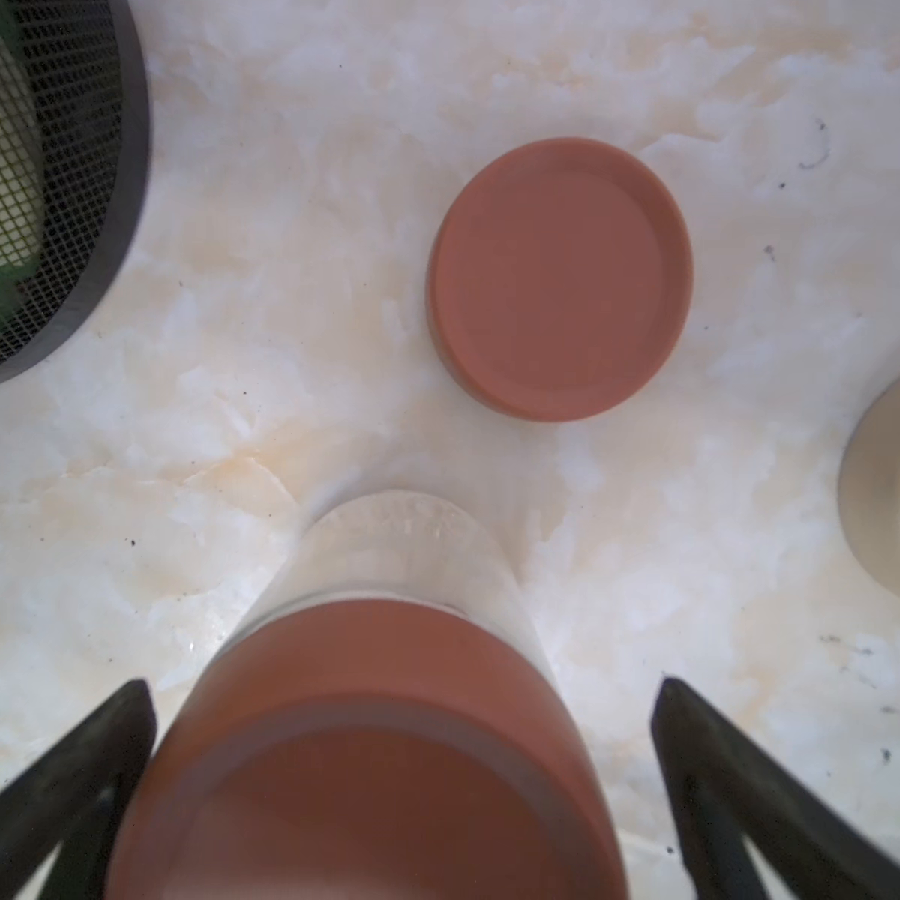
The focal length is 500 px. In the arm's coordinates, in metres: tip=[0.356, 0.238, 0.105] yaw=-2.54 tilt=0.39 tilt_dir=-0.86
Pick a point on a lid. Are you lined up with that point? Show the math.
Lid: pixel (562, 273)
Going straight down, the gripper lands at: (406, 718)
Error right in the image ≈ 0.045 m
Error up in the image ≈ 0.092 m
Image right, in the arm's axes = (cos(yaw), sin(yaw)) = (cos(-2.54), sin(-2.54)) = (-0.824, -0.566)
Image up, in the arm's axes = (-sin(yaw), cos(yaw)) = (0.566, -0.824)
Move = error right × image right + error up × image up = 0.045 × (-0.824, -0.566) + 0.092 × (0.566, -0.824) = (0.015, -0.101) m
New position = tip + move = (0.356, 0.238) + (0.015, -0.101) = (0.371, 0.137) m
Distance to move = √(0.015² + (-0.101)²) = 0.102 m
Lined up (within 0.02 m)? 0.102 ≥ 0.02, so no
